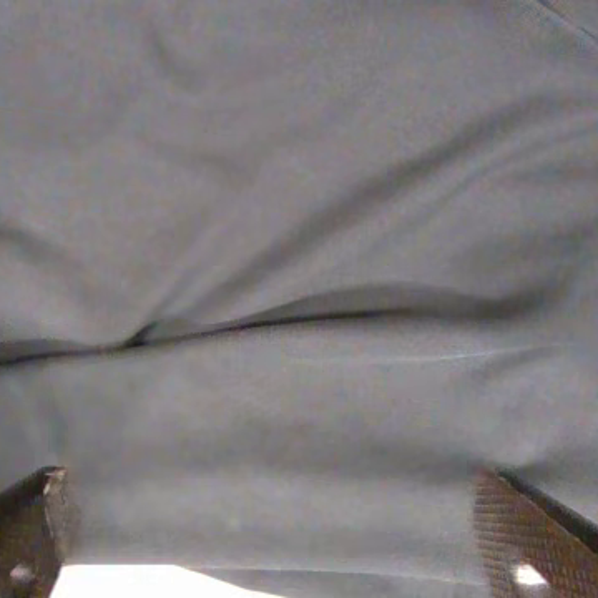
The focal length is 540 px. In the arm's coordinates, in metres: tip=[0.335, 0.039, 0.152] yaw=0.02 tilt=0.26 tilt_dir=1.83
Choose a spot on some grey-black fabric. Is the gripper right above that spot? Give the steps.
Grey-black fabric: at (289, 258)
Going straight down, the gripper lands at: (299, 309)
Gap right in the image ≈ -0.005 m
Gap up in the image ≈ 0.024 m
Image right, in the arm's axes = (cos(yaw), sin(yaw)) = (cos(0.02), sin(0.02)) = (1.000, 0.020)
Image up, in the arm's axes = (-sin(yaw), cos(yaw)) = (-0.020, 1.000)
Move = gap right · image right + gap up · image up = -0.005 · (1.000, 0.020) + 0.024 · (-0.020, 1.000) = (-0.005, 0.024) m
New position = tip + move = (0.335, 0.039) + (-0.005, 0.024) = (0.330, 0.063) m
Length of the move = √((-0.005)² + 0.024²) = 0.025 m
Lined up (within 0.02 m)? 0.025 ≥ 0.02, so no
